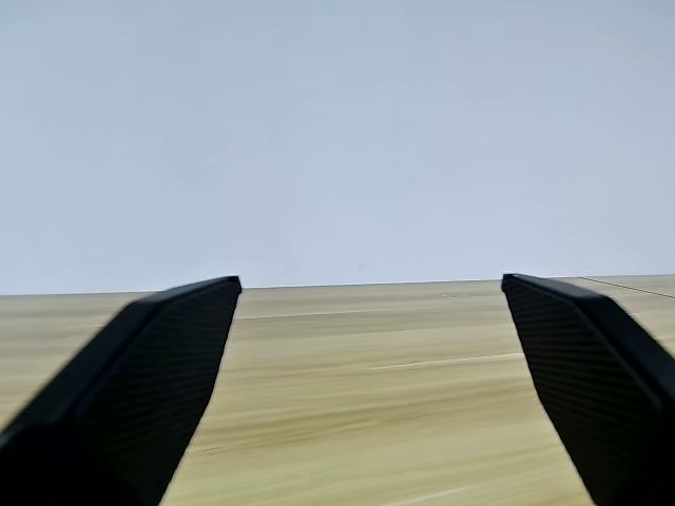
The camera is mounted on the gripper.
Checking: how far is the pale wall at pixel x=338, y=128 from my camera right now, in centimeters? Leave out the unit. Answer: 62.3
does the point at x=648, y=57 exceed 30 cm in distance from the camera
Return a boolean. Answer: True
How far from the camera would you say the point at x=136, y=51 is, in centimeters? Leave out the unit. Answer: 54.8
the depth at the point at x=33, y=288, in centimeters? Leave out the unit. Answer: 60.2
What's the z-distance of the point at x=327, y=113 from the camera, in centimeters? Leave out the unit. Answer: 61.7
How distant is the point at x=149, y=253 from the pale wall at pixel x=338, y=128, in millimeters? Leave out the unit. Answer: 441
